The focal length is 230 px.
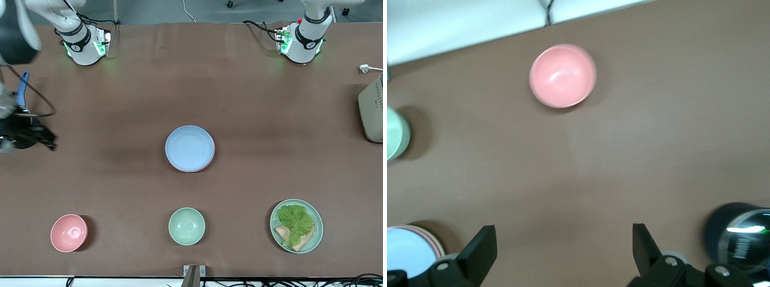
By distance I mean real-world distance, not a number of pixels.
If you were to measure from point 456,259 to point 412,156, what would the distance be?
611 millimetres

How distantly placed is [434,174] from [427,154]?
2.23 inches

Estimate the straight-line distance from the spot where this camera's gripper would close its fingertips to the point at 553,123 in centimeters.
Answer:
41.7

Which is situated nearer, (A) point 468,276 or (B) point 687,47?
(A) point 468,276

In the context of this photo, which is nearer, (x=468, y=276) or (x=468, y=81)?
(x=468, y=276)

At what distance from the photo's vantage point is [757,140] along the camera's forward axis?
534 mm

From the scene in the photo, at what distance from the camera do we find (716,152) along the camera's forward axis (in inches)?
21.27

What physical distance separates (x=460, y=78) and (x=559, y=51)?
266 millimetres

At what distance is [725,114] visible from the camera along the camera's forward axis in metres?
0.54

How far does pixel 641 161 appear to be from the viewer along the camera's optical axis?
1.852 ft

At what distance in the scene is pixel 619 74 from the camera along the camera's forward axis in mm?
560

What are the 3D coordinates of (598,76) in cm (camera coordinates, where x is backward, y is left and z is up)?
(-56.5, -4.5, 16.5)

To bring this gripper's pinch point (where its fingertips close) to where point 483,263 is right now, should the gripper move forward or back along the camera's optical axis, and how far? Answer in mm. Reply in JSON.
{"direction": "back", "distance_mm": 34}

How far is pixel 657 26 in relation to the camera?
0.56 m

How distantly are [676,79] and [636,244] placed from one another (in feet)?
1.65

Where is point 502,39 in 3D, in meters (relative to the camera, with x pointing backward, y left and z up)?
(-0.595, 0.201, 0.271)

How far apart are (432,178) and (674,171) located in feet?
1.96

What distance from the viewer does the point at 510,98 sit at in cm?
57.2

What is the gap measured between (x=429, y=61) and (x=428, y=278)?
66.3 cm

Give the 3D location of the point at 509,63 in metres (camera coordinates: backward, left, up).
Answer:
(-0.580, 0.176, 0.203)

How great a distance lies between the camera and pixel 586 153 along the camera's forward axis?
0.55 m

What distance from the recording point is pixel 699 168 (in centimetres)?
54.0

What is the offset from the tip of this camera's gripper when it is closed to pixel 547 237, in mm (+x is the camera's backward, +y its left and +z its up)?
(-400, 70, -168)

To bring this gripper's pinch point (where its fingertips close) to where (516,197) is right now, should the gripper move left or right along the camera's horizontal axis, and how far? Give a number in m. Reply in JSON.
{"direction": "left", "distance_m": 0.143}
